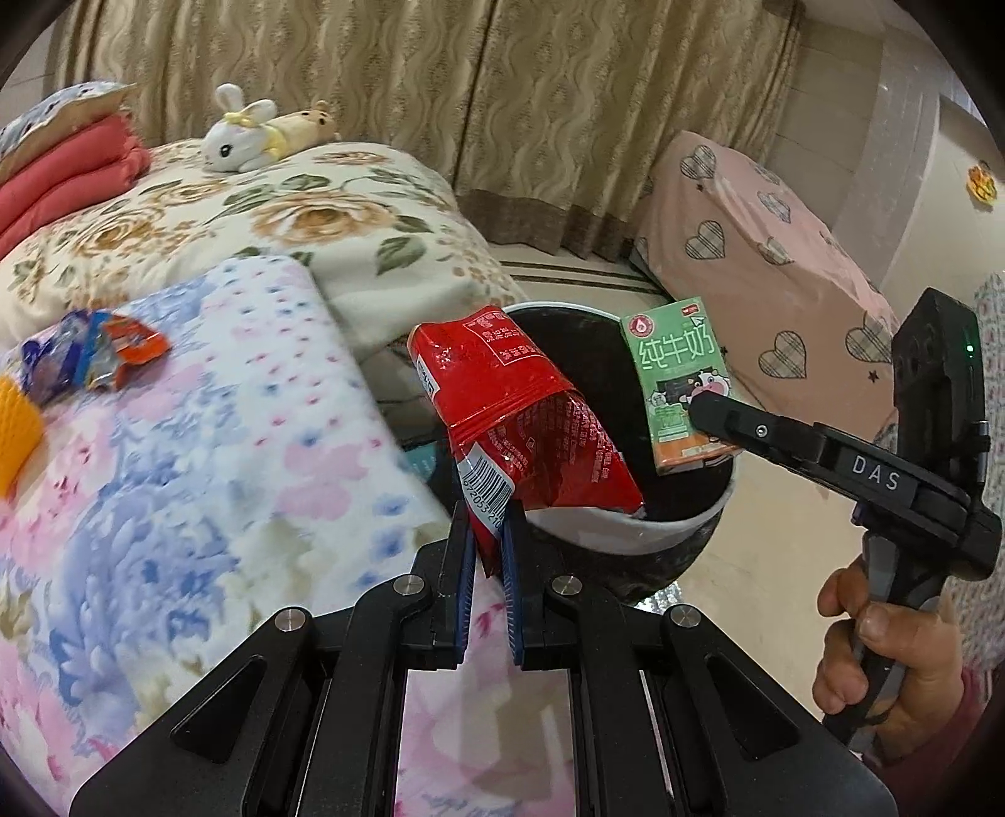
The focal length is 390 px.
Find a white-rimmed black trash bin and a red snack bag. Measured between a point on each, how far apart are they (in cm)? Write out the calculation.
White-rimmed black trash bin: at (635, 535), depth ≈ 17.2 cm
Red snack bag: at (522, 422), depth ≈ 10.6 cm
Gap across the image ≈ 8.5 cm
Depth gap = 17.2 - 10.6 = 6.6 cm
Distance = sqrt(gap across the image^2 + depth gap^2) = sqrt(8.5^2 + 6.6^2) = 10.8 cm
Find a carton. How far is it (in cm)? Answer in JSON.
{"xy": [682, 393], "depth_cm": 16.8}
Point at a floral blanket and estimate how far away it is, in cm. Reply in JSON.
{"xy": [189, 503], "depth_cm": 16.0}
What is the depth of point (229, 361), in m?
0.237
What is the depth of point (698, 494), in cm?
24.0
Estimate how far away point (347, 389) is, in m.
0.241
